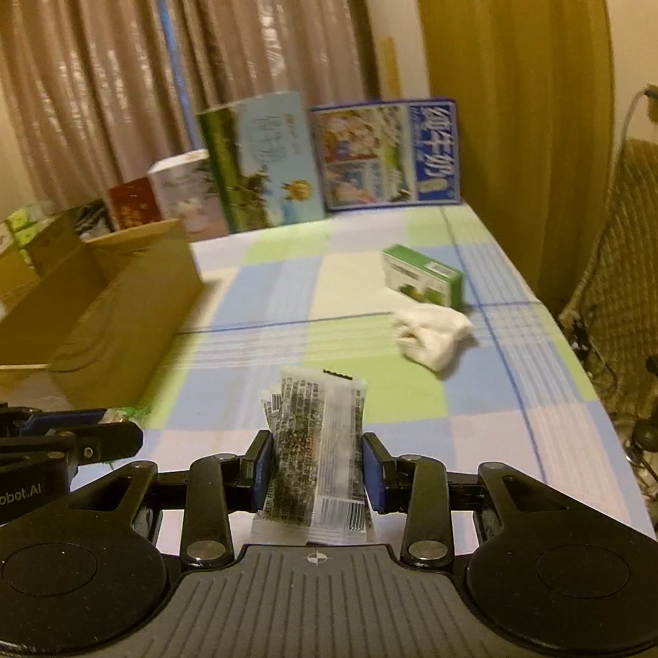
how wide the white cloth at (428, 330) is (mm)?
75 millimetres

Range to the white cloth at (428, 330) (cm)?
37.5 centimetres

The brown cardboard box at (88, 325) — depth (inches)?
13.3 inches

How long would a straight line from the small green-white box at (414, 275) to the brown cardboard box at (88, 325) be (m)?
0.384 metres

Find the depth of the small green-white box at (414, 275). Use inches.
18.1 inches

